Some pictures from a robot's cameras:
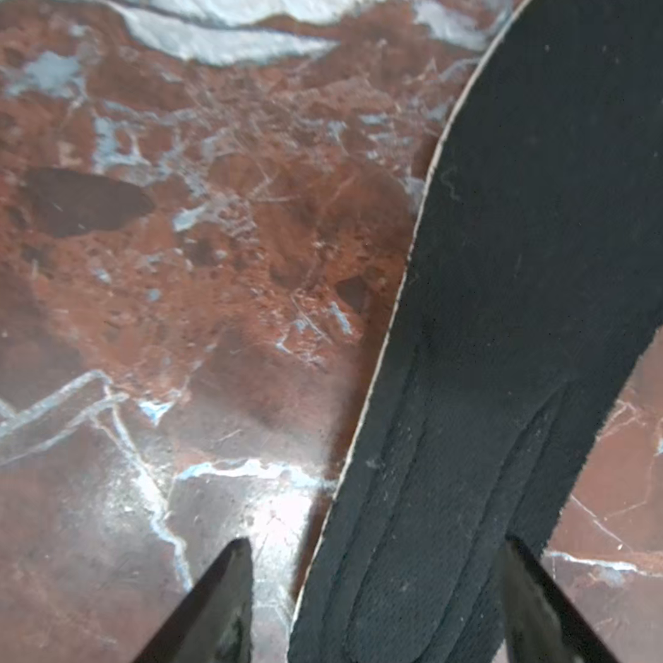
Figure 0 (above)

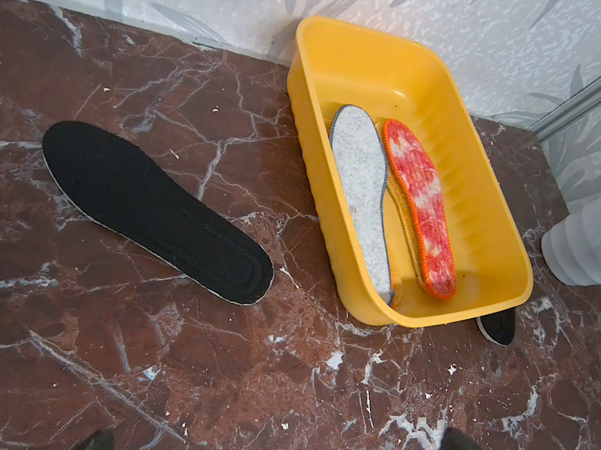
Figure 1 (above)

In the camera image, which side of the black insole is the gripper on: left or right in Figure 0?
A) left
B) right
A) left

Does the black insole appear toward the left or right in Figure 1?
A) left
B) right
A) left

